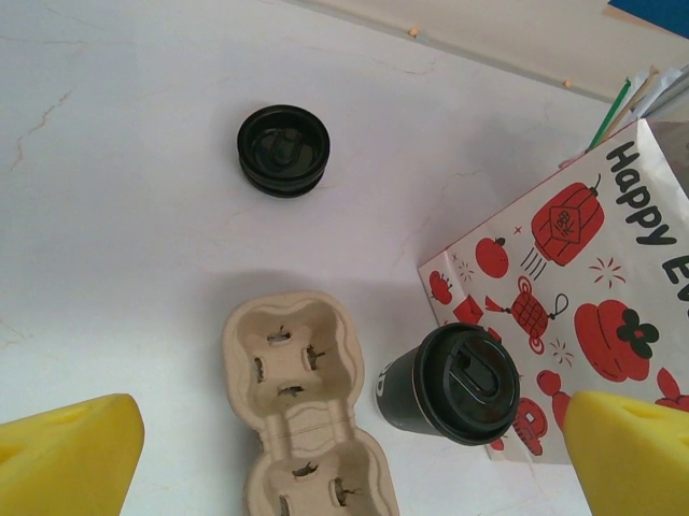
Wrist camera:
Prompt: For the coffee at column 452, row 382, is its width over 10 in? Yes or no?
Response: No.

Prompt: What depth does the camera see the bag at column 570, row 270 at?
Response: 29.7 cm.

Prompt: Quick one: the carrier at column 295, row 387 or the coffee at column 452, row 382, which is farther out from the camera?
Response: The carrier.

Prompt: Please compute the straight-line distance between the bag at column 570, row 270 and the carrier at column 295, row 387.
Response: 23.4 cm.

